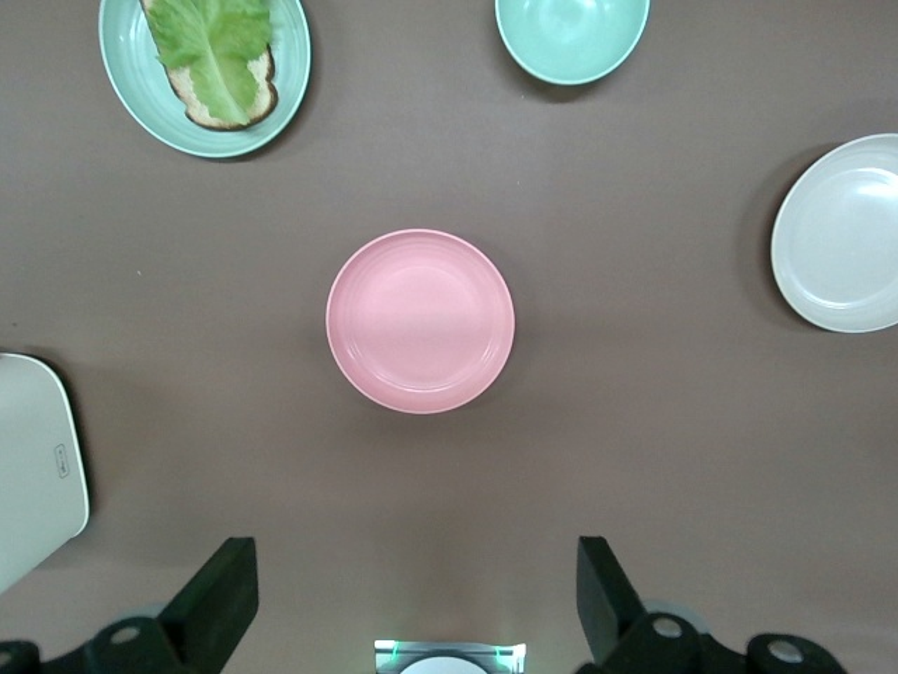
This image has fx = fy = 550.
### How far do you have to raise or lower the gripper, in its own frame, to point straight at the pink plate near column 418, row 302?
Up: 6.8 centimetres.

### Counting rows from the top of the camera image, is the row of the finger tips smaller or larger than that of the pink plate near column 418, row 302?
Larger.

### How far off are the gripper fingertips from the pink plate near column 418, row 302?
Approx. 44.1 centimetres.

